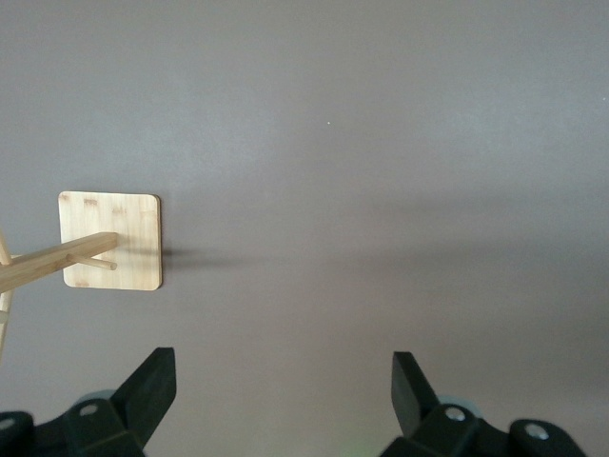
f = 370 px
Q: how much behind the surface at (1, 286) is the surface at (340, 311)
Give it in centimeters.
A: 26.7 centimeters
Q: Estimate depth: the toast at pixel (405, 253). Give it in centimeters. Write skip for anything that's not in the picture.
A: skip
Q: Measure how far the rack at pixel (109, 241) and the surface at (579, 322) are from each other. Give it in centimeters. Write skip for anything that's not in the picture.
A: 79.8 centimeters
